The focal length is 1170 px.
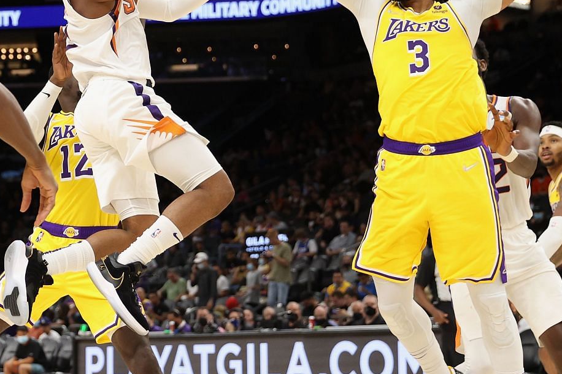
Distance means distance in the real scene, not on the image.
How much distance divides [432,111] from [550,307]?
1495 millimetres

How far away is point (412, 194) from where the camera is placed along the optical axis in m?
5.60

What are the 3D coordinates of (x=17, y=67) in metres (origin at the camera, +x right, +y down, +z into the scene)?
(-6.72, -3.05, 29.34)

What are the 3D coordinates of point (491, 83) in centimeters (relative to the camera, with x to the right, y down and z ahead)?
(445, -222, 2540)

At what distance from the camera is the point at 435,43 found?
18.6ft

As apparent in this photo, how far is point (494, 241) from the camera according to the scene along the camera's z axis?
556cm

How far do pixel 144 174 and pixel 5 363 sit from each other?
11560 millimetres

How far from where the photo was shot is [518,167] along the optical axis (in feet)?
21.8

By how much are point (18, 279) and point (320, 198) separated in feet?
61.4

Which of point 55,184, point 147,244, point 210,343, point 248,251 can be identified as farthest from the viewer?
point 248,251

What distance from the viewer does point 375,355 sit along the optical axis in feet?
40.9

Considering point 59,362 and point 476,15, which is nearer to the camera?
point 476,15

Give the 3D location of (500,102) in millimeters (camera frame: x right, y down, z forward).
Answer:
(1206, -472, 6604)

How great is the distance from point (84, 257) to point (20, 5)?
22955 millimetres

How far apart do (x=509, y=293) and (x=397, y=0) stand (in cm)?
182

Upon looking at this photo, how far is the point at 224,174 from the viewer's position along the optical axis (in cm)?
558

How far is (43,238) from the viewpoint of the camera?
6903mm

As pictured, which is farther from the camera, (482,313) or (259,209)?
(259,209)

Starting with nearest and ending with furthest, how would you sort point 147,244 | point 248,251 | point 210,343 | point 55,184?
point 55,184 → point 147,244 → point 210,343 → point 248,251

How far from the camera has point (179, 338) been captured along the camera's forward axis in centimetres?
1454

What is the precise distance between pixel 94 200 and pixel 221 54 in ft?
76.1

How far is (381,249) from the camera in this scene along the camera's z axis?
223 inches

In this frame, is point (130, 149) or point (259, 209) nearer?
point (130, 149)
